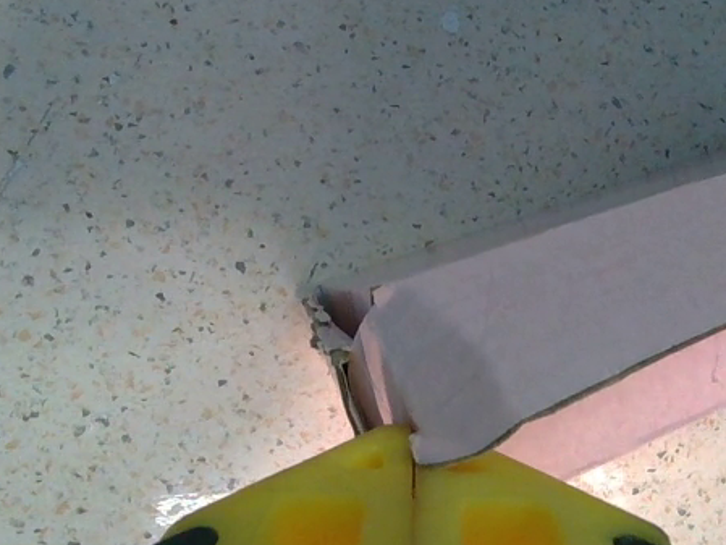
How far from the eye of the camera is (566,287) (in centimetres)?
9.1

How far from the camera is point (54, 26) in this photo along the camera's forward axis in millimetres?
207

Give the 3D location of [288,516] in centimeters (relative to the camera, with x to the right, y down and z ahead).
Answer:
(-0.8, 2.7, 7.2)

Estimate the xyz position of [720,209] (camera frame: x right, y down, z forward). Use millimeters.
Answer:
(59, -10, 99)

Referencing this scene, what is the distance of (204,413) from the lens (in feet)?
0.724

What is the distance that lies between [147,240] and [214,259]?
2.2cm

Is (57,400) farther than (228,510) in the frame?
Yes

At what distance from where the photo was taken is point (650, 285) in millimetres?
89

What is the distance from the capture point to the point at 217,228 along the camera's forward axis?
21.8 cm

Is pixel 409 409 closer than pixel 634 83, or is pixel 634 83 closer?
pixel 409 409

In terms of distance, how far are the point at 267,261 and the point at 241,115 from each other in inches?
2.00

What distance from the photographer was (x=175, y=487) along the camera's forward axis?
8.69 inches

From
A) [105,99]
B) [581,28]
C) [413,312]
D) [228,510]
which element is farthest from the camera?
[581,28]

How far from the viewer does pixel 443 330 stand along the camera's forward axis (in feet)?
0.287

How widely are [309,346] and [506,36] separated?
136mm

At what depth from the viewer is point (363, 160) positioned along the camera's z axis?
0.224 metres

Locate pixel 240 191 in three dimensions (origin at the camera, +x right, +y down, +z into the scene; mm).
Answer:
(-42, -28, 218)

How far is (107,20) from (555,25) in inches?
6.32

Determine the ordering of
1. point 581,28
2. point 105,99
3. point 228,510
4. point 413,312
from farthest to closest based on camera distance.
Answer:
point 581,28, point 105,99, point 413,312, point 228,510

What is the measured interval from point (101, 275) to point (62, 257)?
0.013 metres

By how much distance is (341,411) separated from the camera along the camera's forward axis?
0.227 meters

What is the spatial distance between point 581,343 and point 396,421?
0.089 ft

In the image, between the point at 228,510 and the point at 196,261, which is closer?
the point at 228,510
